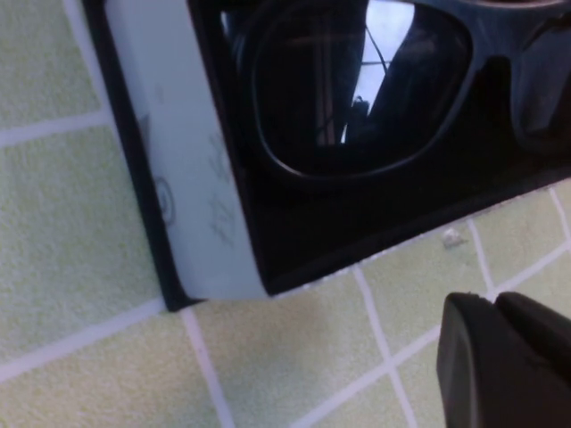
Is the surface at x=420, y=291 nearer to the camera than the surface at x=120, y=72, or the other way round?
the surface at x=120, y=72
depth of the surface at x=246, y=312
0.137 m
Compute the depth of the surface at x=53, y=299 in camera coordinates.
0.112 m
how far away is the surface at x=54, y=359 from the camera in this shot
0.111 m
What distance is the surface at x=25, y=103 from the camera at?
0.113 m
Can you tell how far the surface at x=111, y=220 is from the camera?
0.120 m
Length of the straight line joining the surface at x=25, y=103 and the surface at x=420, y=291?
0.121 m
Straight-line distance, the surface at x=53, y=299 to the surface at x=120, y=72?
0.052 m
